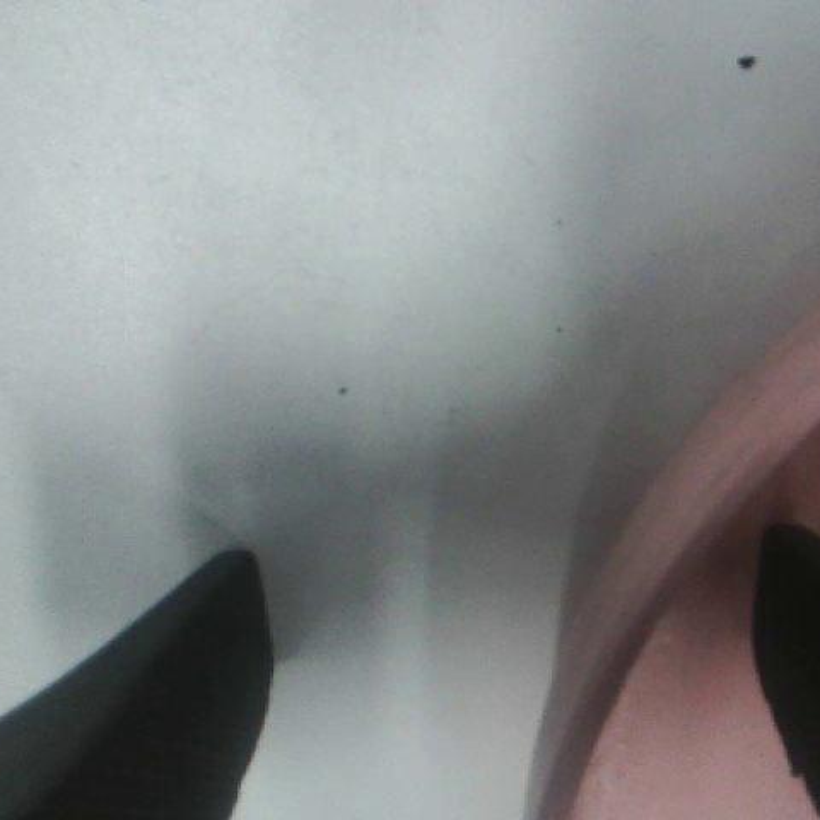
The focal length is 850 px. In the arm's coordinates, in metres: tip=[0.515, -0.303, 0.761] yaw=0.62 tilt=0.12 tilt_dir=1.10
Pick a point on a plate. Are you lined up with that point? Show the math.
Plate: pixel (714, 463)
Going straight down, the gripper lands at: (492, 595)
Gap right in the image ≈ 0.029 m
Gap up in the image ≈ 0.021 m
Image right, in the arm's axes = (cos(yaw), sin(yaw)) = (cos(0.62), sin(0.62)) = (0.814, 0.581)
Image up, in the arm's axes = (-sin(yaw), cos(yaw)) = (-0.581, 0.814)
Move = gap right × image right + gap up × image up = 0.029 × (0.814, 0.581) + 0.021 × (-0.581, 0.814) = (0.011, 0.034) m
New position = tip + move = (0.515, -0.303) + (0.011, 0.034) = (0.526, -0.269) m
Length of the move = √(0.011² + 0.034²) = 0.036 m
Lined up (within 0.02 m)? 0.036 ≥ 0.02, so no
